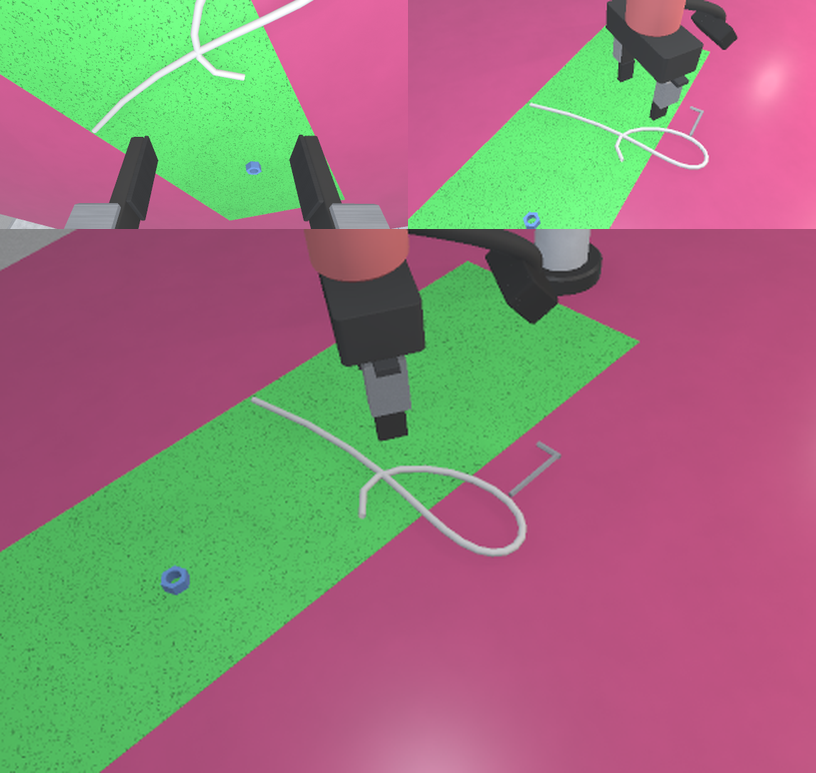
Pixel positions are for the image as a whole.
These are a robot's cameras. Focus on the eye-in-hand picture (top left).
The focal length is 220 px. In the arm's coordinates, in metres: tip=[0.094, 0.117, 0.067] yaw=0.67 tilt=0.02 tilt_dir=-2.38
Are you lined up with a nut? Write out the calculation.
Nut: pixel (253, 168)
Spot straight below the gripper: (224, 42)
Error right in the picture ≈ 0.041 m
Error up in the picture ≈ -0.180 m
Picture right, in the arm's axes = (cos(yaw), sin(yaw)) = (cos(0.67), sin(0.67)) = (0.784, 0.621)
Picture up, in the arm's axes = (-sin(yaw), cos(yaw)) = (-0.621, 0.784)
Move = error right * picture right + error up * picture up = 0.041 * (0.784, 0.621) + (-0.180) * (-0.621, 0.784) = (0.144, -0.116) m
Target = tip + move = (0.094, 0.117) + (0.144, -0.116) = (0.238, 0.001) m
Distance to move = sqrt(0.144^2 + (-0.116)^2) = 0.185 m
Lined up (within 0.02 m)? 0.185 >= 0.02, so no
